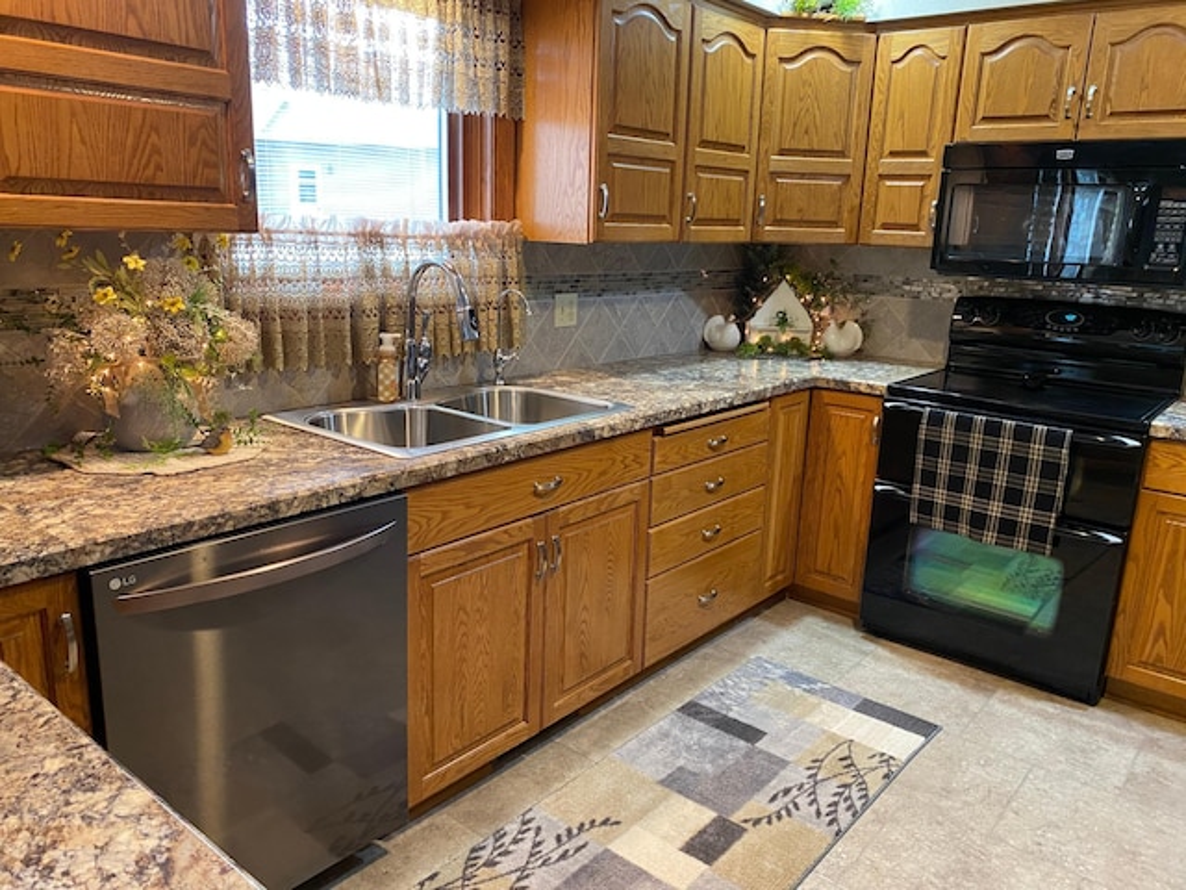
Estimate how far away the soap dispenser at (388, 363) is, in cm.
251.2
